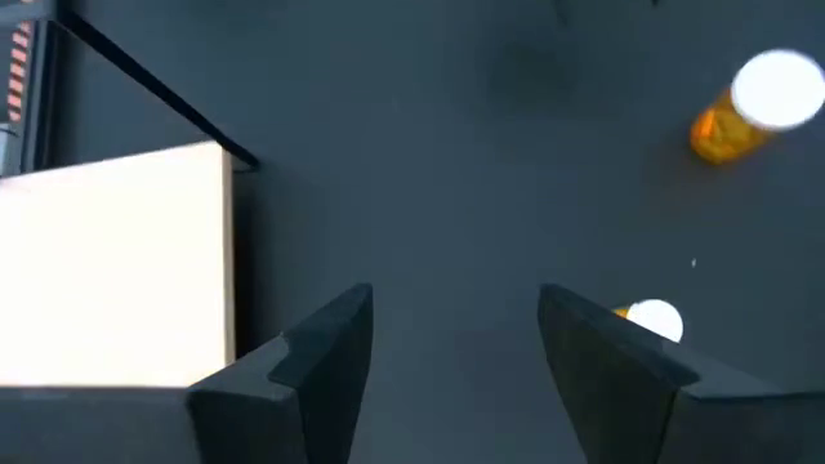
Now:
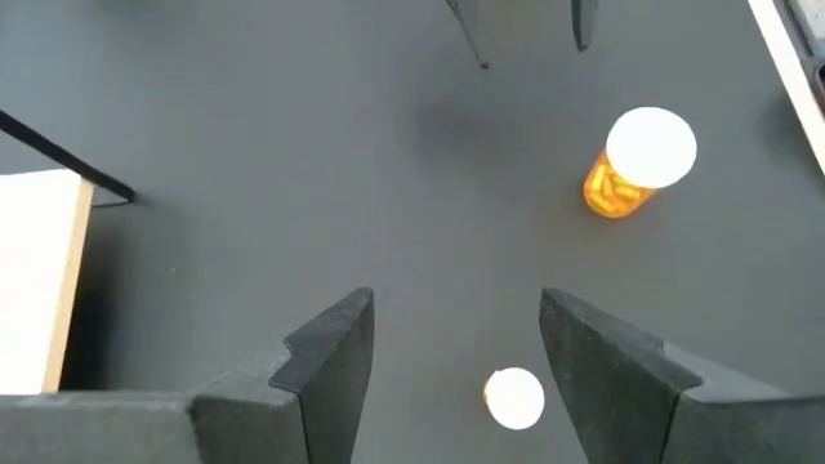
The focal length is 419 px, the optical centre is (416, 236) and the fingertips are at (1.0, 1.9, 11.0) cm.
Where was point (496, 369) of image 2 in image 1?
[633, 302]
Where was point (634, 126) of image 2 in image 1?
[759, 73]
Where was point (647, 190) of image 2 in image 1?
[762, 134]
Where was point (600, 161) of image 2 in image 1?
[711, 107]
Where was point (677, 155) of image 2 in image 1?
[803, 98]
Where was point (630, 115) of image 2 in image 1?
[755, 62]
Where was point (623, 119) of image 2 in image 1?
[746, 66]
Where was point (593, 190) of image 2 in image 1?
[702, 136]
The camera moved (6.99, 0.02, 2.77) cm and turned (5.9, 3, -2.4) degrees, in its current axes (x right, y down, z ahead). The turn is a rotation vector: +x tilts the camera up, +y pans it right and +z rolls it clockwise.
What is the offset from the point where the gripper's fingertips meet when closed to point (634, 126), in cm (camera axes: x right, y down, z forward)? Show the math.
Match in image 1: (759, 73)
Lens distortion: small
Without the rotation = (759, 73) rotated by (-5.9, -3, 2.4) degrees = (719, 139)
Parallax in x = 719 - 634 = 85 px
Pixels from centre = 719 - 416 = 303 px
Depth = (focal length * move right - pixels from centre * move ahead) / parallax = (419 * 6.99 - 303 * 2.77) / 85 = (2928.81 - 839.31) / 85 = 2089.5 / 85 = 24.6 cm
Right of the camera ≈ 13.0 cm
Down from the camera ≈ -6.5 cm
From the fingertips = (right, down, depth) - fingertips = (13.0, -6.5, 24.6) - (1.0, 1.9, 11.0) = (12.0, -8.4, 13.6) cm
Between the fingers? no
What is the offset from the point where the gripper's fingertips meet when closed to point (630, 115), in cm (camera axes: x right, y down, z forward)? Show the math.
Match in image 1: (755, 62)
Lens distortion: small
Without the rotation = (755, 62) rotated by (-5.9, -3, 2.4) degrees = (715, 129)
Parallax in x = 715 - 630 = 85 px
Pixels from centre = 715 - 416 = 299 px
Depth = (focal length * move right - pixels from centre * move ahead) / parallax = (419 * 6.99 - 299 * 2.77) / 85 = (2928.81 - 828.23) / 85 = 2100.58 / 85 = 24.7 cm
Right of the camera ≈ 12.8 cm
Down from the camera ≈ -7.2 cm
From the fingertips = (right, down, depth) - fingertips = (12.8, -7.2, 24.7) - (1.0, 1.9, 11.0) = (11.8, -9.1, 13.7) cm
Between the fingers? no
